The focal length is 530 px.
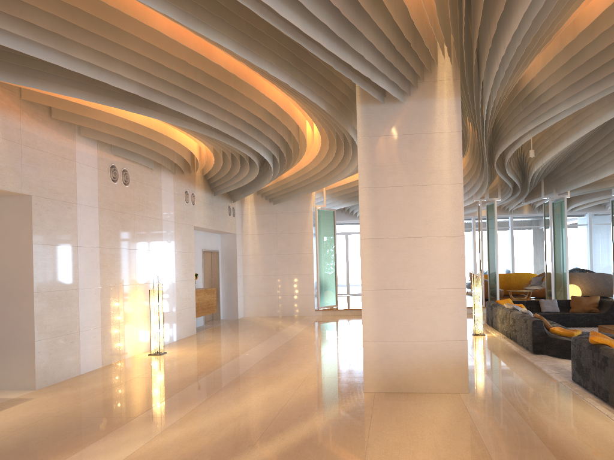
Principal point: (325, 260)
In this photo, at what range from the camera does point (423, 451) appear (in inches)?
174

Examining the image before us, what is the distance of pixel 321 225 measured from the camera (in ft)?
55.1

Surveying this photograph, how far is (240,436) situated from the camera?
491 centimetres

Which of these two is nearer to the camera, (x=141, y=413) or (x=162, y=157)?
(x=141, y=413)

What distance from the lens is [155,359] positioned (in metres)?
9.31

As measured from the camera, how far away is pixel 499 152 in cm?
966

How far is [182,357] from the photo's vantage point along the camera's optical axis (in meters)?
9.36

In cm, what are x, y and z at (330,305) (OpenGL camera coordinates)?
(17, -143, -1708)

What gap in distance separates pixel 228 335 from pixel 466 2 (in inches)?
331

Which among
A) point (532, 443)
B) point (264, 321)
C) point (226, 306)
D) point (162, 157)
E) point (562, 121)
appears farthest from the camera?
point (226, 306)

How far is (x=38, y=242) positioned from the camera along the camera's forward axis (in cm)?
719

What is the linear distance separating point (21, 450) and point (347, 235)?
19.7 meters

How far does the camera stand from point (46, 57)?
4.86 meters

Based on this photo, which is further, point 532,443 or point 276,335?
point 276,335

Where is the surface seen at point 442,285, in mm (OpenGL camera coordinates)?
(1406, -297, -6371)

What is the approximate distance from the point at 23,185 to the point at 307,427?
4919 mm

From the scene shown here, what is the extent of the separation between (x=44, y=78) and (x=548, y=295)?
48.7ft

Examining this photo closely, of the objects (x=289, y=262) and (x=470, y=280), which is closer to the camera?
(x=289, y=262)

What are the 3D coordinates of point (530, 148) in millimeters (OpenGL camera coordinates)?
(4267, 2324, -11040)

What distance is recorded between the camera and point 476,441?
4616 millimetres

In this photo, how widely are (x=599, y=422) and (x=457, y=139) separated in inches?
135

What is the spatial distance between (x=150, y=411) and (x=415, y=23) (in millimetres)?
4944

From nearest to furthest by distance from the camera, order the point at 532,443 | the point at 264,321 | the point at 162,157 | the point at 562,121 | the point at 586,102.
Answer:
the point at 532,443 < the point at 586,102 < the point at 562,121 < the point at 162,157 < the point at 264,321
